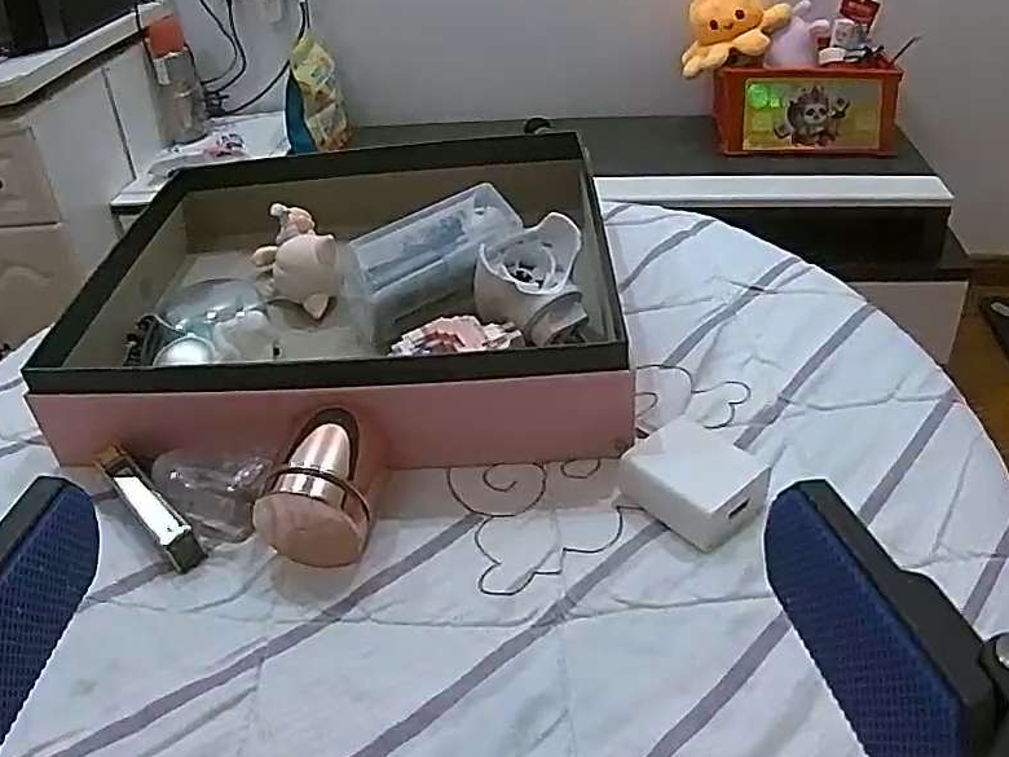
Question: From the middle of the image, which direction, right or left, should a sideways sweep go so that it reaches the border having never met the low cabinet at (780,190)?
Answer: left

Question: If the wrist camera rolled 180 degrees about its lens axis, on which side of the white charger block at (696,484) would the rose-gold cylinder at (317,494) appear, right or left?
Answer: right

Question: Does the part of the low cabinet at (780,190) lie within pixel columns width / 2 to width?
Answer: yes

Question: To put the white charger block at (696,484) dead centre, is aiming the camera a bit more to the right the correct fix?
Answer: yes

